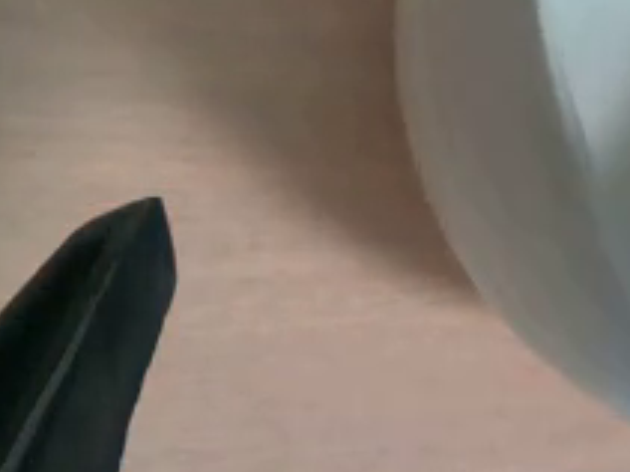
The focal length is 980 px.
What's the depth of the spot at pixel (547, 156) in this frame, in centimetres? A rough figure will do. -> The spot at pixel (547, 156) sits about 11 centimetres away.
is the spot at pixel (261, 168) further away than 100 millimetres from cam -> Yes
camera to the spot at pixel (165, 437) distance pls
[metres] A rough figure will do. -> That's 0.15 metres.
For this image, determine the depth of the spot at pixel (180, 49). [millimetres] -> 155 millimetres.
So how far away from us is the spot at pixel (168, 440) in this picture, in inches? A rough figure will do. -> Estimated at 6 inches.
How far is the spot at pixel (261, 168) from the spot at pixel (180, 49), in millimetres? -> Estimated: 22 millimetres.
